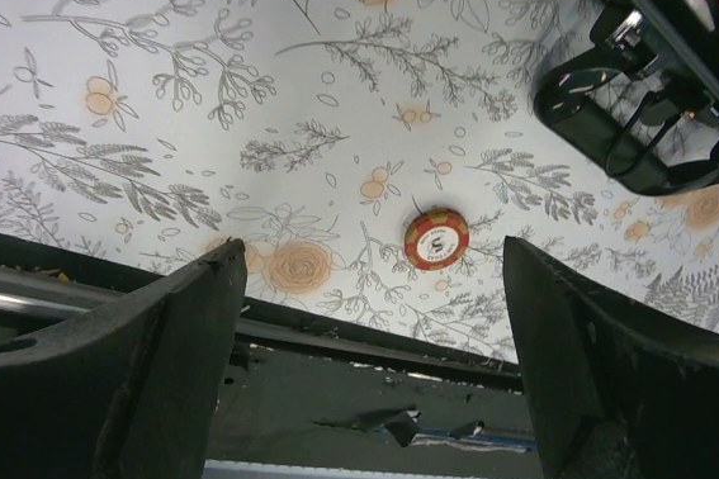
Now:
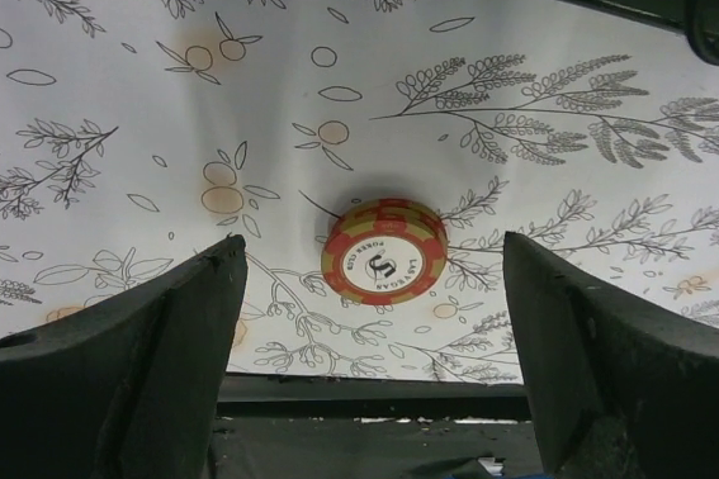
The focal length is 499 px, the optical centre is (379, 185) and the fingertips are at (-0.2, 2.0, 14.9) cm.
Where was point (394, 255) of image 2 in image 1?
[445, 240]
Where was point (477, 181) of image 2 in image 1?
[490, 210]
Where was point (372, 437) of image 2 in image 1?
[349, 381]
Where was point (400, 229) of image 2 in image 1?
[456, 225]
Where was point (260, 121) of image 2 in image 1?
[416, 153]
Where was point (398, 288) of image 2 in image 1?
[437, 260]
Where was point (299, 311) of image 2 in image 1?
[367, 269]
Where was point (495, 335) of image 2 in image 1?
[458, 308]
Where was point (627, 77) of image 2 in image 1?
[565, 176]
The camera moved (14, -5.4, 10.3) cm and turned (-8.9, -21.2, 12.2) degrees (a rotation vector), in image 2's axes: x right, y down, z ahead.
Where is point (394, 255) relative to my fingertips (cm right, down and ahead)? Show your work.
Same point in image 1: (445, 240)
Lens distortion: small
Without the rotation = (445, 240) rotated by (8.9, 21.2, -12.2) degrees = (654, 125)
Parallax in x = 654 − 394 = 260 px
Pixels from centre = 654 − 379 = 275 px
Depth = (focal length × move right − pixels from centre × move ahead) ÷ parallax = (499 × 14 − 275 × 10.3) ÷ 260 = (6986 − 2832.5) ÷ 260 = 4153.5 ÷ 260 = 16.0 cm
Right of the camera = (x − centre x) × depth ÷ focal length = (394 − 379) × 16.0 ÷ 499 = 0.5 cm
Down from the camera = (y − centre y) × depth ÷ focal length = (255 − 185) × 16.0 ÷ 499 = 2.2 cm
Offset = (right, down, depth) − fingertips = (0.5, 2.2, 16.0) − (-0.2, 2.0, 14.9) = (0.7, 0.2, 1.1) cm
Between the fingers? maybe
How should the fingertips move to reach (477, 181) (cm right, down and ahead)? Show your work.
Same point in image 1: (490, 210)
Lens distortion: small
Without the rotation = (490, 210) rotated by (8.9, 21.2, -12.2) degrees = (708, 79)
Parallax in x = 708 − 477 = 231 px
Pixels from centre = 708 − 379 = 329 px
Depth = (focal length × move right − pixels from centre × move ahead) ÷ parallax = (499 × 14 − 329 × 10.3) ÷ 231 = (6986 − 3388.7) ÷ 231 = 3597.3 ÷ 231 = 15.6 cm
Right of the camera = (x − centre x) × depth ÷ focal length = (477 − 379) × 15.6 ÷ 499 = 3.1 cm
Down from the camera = (y − centre y) × depth ÷ focal length = (181 − 185) × 15.6 ÷ 499 = -0.1 cm
Offset = (right, down, depth) − fingertips = (3.1, -0.1, 15.6) − (-0.2, 2.0, 14.9) = (3.3, -2.1, 0.7) cm
Between the fingers? no
